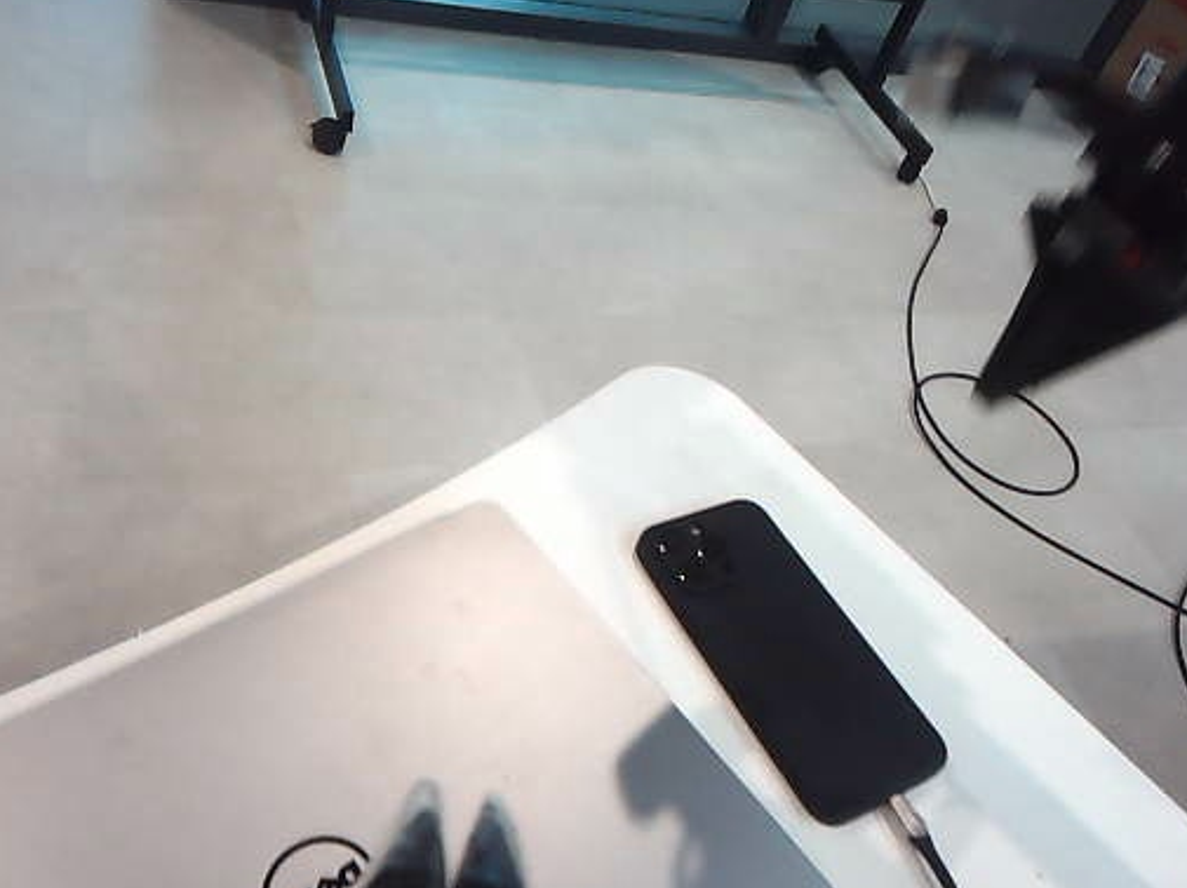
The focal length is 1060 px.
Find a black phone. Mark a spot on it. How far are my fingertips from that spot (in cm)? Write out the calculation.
Where the fingertips would meet: at (453, 848), depth: about 9.5 cm
Black phone: at (783, 651), depth: about 49.4 cm
Forward = object depth - fingertip depth = 49.4 - 9.5 = 39.9 cm
Right of the fingertips: about 11.4 cm
Down from the fingertips: about 6.9 cm
Distance = sqrt(forward^2 + right^2 + down^2) = sqrt(39.9^2 + 11.4^2 + 6.9^2) = 42.1 cm
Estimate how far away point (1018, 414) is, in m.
1.83
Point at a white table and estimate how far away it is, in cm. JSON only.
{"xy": [1065, 792], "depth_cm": 49.8}
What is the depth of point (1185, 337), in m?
2.15
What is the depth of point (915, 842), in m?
0.46
